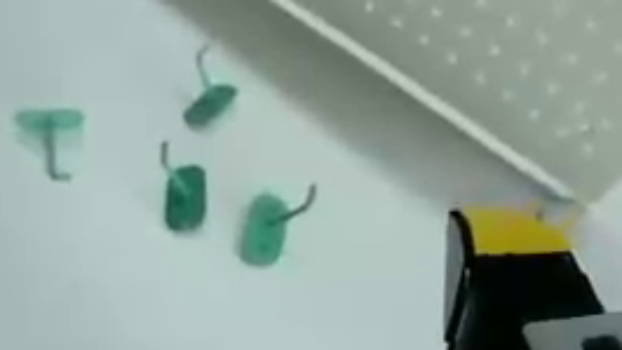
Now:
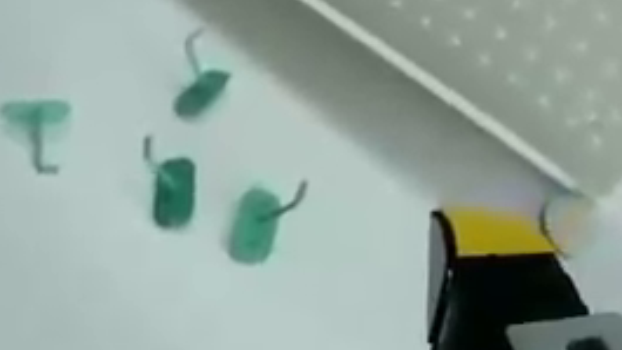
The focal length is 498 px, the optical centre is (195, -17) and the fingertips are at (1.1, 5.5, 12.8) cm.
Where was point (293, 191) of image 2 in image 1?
[303, 196]
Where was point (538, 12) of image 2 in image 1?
[530, 28]
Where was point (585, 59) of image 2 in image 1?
[576, 72]
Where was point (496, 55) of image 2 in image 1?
[490, 71]
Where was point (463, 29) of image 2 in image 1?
[459, 46]
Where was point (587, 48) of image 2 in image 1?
[578, 60]
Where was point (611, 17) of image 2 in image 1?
[600, 29]
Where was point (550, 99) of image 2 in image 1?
[541, 112]
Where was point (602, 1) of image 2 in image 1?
[590, 14]
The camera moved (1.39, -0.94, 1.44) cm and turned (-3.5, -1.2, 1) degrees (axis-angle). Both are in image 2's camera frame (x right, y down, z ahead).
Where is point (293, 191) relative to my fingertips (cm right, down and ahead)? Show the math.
Same point in image 1: (303, 196)
Lens distortion: too large to triangulate
Estimated depth ≈ 27.3 cm
Right of the camera ≈ 5.8 cm
Down from the camera ≈ 12.3 cm
From the fingertips = (right, down, depth) − fingertips = (5.8, 12.3, 27.3) − (1.1, 5.5, 12.8) = (4.7, 6.8, 14.5) cm
Between the fingers? no
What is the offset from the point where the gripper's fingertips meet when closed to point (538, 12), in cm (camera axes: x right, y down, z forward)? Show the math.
Same point in image 1: (530, 28)
Lens distortion: too large to triangulate
Estimated depth ≈ 25.4 cm
Right of the camera ≈ 21.2 cm
Down from the camera ≈ 1.8 cm
From the fingertips = (right, down, depth) − fingertips = (21.2, 1.8, 25.4) − (1.1, 5.5, 12.8) = (20.1, -3.7, 12.6) cm
Between the fingers? no
